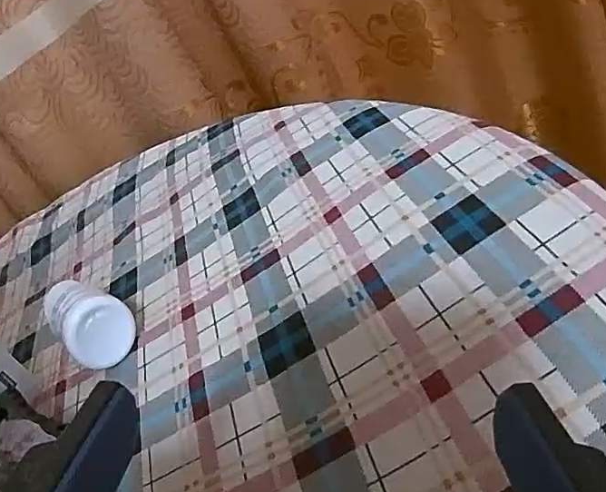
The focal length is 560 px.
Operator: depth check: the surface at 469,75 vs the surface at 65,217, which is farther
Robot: The surface at 469,75
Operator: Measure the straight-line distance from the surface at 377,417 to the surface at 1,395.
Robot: ~180 mm
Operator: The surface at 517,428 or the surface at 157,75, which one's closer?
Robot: The surface at 517,428
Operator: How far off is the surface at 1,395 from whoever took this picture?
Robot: ~231 mm
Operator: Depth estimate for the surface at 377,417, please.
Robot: ~164 mm
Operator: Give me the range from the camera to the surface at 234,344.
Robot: ~224 mm
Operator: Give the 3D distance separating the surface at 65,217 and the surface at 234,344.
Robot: ~243 mm
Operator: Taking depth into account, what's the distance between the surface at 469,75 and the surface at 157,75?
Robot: ~347 mm
